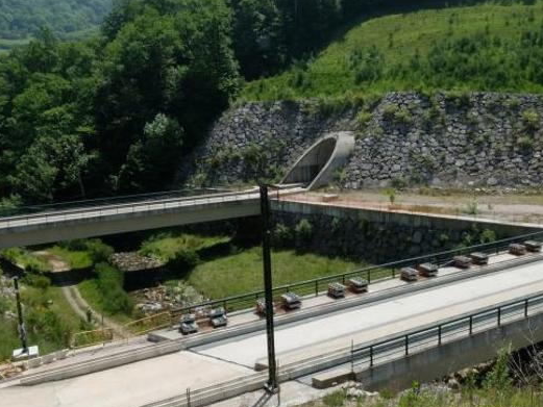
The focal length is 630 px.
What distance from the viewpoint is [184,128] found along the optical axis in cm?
5298

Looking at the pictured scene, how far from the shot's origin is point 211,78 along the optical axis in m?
54.0

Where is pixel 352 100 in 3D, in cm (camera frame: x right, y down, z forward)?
(608, -771, 4673)

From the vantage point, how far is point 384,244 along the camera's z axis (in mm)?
33055

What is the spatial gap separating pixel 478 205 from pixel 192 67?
2960cm

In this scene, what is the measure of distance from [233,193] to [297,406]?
28575mm

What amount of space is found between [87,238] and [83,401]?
2952 cm

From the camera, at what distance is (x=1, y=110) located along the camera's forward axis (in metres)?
68.3

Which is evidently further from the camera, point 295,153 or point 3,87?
point 3,87

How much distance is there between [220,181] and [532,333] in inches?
1330

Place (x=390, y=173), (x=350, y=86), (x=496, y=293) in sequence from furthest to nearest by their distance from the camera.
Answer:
(x=350, y=86) > (x=390, y=173) > (x=496, y=293)

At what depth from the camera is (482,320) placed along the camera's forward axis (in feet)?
55.1

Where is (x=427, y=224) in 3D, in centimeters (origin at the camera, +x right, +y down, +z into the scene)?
(783, 104, 3127)

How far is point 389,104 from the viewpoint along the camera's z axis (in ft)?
145

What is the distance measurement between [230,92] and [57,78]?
22.3 m

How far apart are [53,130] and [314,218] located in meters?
28.1

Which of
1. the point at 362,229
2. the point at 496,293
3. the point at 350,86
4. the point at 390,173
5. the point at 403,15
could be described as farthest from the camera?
the point at 403,15

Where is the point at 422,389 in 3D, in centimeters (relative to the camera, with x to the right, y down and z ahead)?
(357, 440, 1485)

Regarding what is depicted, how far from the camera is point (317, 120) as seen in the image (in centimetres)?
4768

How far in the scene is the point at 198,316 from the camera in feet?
64.2

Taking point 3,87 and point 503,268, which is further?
point 3,87

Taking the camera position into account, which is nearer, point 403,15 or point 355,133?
point 355,133

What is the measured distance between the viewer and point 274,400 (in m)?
13.9
